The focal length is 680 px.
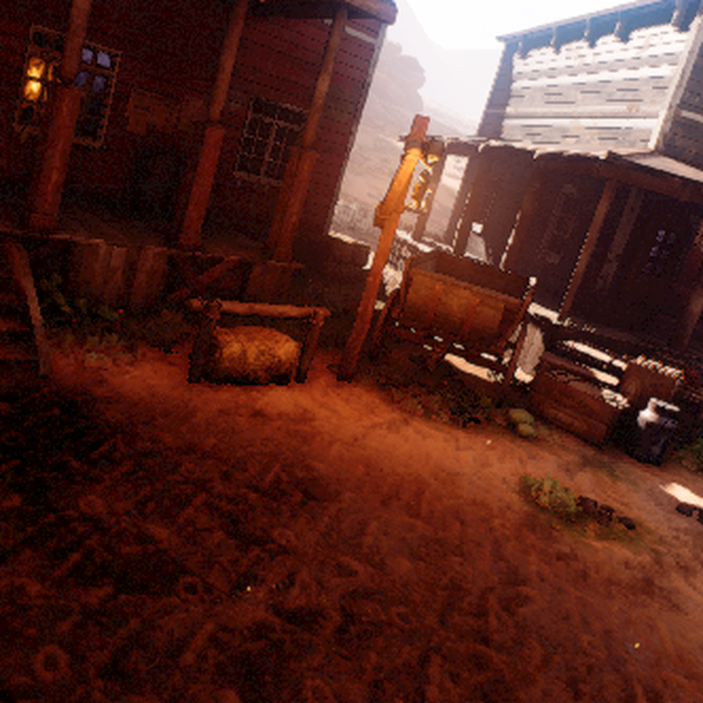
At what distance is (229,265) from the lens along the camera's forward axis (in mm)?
9434

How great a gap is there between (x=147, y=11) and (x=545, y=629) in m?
9.74

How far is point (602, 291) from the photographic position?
13.7 metres

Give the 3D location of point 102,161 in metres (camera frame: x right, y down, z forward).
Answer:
(-4.05, -3.09, 10.34)

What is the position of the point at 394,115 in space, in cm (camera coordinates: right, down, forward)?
(352, -2040, 5701)

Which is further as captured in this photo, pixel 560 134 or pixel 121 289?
pixel 560 134

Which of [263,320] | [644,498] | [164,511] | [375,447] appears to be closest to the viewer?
[164,511]

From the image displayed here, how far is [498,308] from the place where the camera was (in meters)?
8.36

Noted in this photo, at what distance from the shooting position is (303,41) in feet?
39.3

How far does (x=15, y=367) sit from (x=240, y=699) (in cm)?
407

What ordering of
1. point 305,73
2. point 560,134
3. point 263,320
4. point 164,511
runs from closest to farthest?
point 164,511, point 263,320, point 305,73, point 560,134

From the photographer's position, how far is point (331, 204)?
14.0 m

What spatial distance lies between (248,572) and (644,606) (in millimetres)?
3255

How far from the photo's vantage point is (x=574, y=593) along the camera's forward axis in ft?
18.5

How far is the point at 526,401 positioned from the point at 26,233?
7269mm

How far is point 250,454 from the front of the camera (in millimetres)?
6094

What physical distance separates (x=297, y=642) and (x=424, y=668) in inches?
30.5

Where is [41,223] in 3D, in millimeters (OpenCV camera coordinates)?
(-3602, -1490, 7362)

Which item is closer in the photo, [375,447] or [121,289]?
[375,447]

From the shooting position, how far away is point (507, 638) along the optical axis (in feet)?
15.8

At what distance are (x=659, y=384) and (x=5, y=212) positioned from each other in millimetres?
8715

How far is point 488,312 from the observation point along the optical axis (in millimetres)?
8399

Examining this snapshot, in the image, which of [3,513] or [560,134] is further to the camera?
[560,134]
